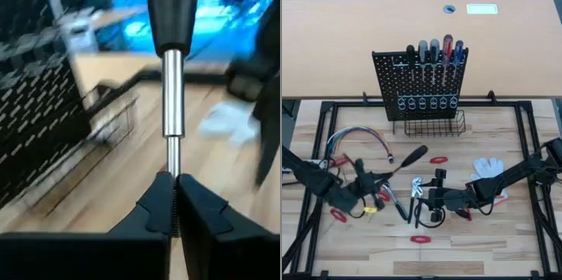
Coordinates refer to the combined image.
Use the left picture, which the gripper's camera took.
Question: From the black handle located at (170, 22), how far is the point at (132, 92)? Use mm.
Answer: 633 mm

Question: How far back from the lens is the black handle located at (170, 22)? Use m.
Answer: 0.104 m

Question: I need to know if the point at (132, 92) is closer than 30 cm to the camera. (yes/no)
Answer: no

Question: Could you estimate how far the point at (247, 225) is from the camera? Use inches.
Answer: 2.4 in

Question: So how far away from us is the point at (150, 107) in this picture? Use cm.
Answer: 63.1 cm

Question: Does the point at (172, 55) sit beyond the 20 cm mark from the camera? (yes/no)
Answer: no

